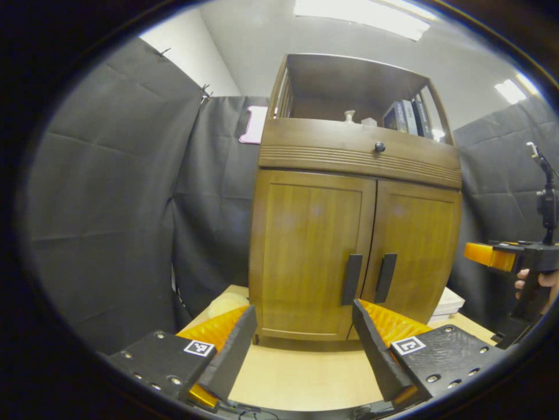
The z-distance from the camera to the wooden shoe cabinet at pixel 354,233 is 43.4cm.
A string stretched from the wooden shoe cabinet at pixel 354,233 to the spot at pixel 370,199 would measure 10.6cm.
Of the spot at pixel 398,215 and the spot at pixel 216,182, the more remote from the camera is the spot at pixel 216,182.
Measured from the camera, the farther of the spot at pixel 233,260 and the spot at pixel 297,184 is the spot at pixel 233,260.
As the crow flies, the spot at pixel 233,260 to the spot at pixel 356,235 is 80.8cm.
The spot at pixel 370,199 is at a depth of 43.2cm.
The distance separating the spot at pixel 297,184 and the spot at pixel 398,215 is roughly 28.5cm.
